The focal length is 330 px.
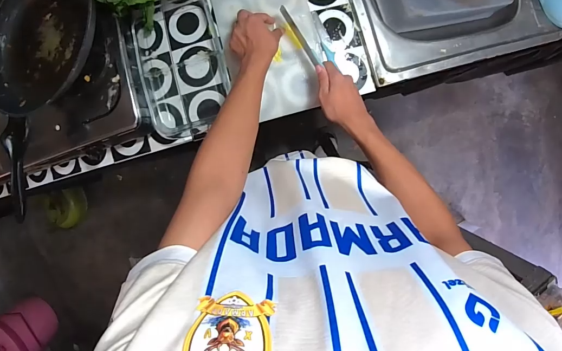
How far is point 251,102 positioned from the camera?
492mm

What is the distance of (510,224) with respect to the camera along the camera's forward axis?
5.470 ft

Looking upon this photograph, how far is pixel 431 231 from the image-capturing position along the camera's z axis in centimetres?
44.3

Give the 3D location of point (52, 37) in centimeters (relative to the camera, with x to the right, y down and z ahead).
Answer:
(-45.4, -24.8, 49.8)

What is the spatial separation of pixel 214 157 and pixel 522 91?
6.384ft

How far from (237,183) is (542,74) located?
224.6 centimetres

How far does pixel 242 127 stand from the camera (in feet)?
1.513

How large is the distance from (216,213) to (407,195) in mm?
286

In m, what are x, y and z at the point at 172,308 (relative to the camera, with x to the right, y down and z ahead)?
(-0.086, 0.110, 0.244)

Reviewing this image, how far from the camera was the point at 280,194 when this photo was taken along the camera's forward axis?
17.24 inches

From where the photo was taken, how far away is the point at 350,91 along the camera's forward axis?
568 millimetres

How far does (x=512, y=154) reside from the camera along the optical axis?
1.584m

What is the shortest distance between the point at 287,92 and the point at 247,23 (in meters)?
0.170

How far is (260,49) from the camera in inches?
21.23

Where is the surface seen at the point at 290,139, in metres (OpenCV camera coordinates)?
(0.041, -0.154, 1.435)

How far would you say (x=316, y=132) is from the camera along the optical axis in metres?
1.447

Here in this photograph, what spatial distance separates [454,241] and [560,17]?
800 mm

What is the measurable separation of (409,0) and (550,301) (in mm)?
965
